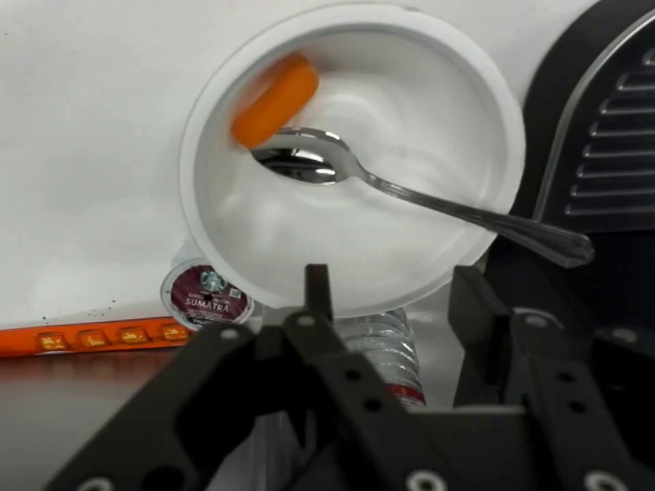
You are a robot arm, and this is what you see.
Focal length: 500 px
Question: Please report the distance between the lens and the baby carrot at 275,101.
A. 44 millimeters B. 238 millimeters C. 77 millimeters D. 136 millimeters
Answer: B

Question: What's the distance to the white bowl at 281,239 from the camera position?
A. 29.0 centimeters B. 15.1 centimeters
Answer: A

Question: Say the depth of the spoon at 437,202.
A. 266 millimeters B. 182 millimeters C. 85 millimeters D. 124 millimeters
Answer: A

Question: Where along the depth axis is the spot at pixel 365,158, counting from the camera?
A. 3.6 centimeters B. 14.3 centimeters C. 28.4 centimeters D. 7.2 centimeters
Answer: C

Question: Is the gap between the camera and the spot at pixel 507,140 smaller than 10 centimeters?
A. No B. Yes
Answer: A

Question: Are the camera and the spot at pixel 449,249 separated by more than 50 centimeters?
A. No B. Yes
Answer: A

